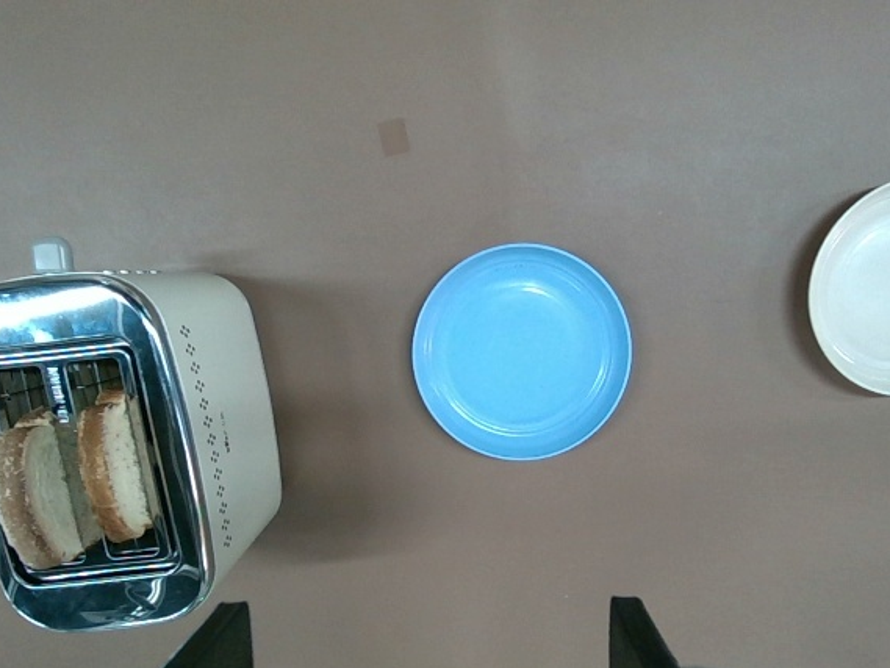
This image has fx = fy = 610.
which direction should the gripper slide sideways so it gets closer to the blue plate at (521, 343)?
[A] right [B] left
A
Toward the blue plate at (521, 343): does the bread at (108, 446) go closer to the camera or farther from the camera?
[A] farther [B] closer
A
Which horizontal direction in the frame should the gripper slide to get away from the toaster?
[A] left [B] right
B
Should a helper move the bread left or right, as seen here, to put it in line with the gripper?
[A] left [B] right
B
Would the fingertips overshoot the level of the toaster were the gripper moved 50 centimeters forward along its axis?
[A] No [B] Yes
B
